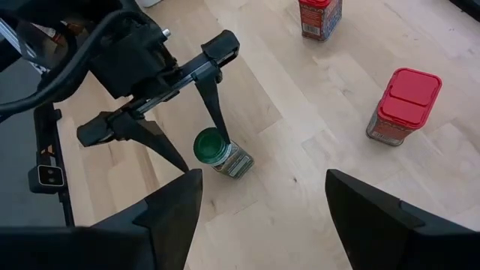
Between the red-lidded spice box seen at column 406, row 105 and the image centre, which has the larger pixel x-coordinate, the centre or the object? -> The object
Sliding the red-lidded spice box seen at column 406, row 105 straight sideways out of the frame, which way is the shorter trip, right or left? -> Right
